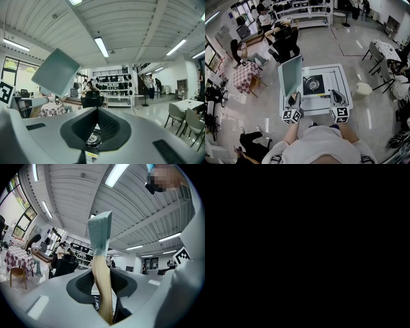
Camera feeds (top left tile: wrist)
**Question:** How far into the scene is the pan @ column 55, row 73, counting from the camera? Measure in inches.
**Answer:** ~8.7 inches

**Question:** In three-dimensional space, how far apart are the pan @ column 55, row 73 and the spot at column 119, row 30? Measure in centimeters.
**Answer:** ~217.6 centimeters

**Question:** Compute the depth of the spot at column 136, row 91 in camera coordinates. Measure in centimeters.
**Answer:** ~513.3 centimeters

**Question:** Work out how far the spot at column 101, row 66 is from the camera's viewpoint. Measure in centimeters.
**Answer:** ~414.0 centimeters

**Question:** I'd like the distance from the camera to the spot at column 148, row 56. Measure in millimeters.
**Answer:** ~2950 millimeters

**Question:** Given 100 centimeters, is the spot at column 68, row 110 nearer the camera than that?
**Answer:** no

